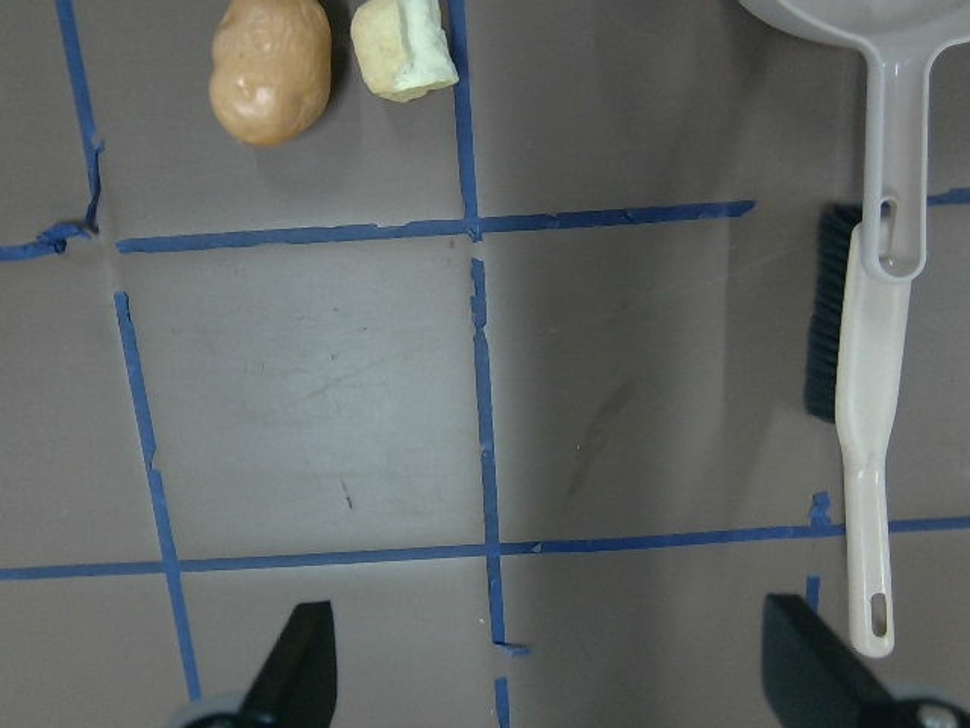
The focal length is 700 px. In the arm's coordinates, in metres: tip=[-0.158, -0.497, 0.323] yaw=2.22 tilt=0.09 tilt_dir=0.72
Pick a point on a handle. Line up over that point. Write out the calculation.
Handle: pixel (898, 99)
Spot straight below the gripper: (506, 351)
Gap right in the image ≈ 0.210 m
Gap up in the image ≈ 0.148 m
Image right, in the arm's axes = (cos(yaw), sin(yaw)) = (cos(2.22), sin(2.22)) = (-0.605, 0.797)
Image up, in the arm's axes = (-sin(yaw), cos(yaw)) = (-0.797, -0.605)
Move = gap right × image right + gap up × image up = 0.210 × (-0.605, 0.797) + 0.148 × (-0.797, -0.605) = (-0.245, 0.078) m
Target = tip + move = (-0.158, -0.497) + (-0.245, 0.078) = (-0.403, -0.419) m
Distance to move = √((-0.245)² + 0.078²) = 0.257 m
Already lined up (within 0.02 m)? 0.257 ≥ 0.02, so no
